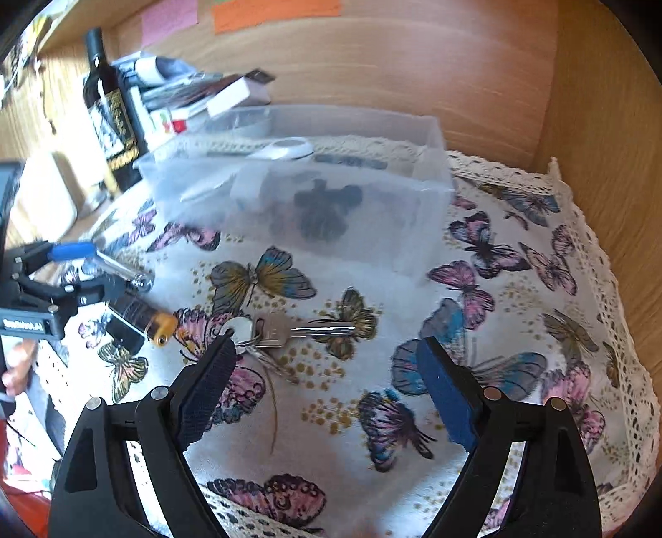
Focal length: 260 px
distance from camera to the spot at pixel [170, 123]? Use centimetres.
28.0 cm or so.
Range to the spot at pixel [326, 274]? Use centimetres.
It's about 17.6 cm away.
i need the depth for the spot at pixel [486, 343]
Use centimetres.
Estimated at 13.7 cm.
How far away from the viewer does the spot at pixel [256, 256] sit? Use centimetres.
About 18.9 cm from the camera.
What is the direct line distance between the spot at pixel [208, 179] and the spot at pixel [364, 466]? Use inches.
Roughly 7.9 in.
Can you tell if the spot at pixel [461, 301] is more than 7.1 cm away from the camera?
Yes
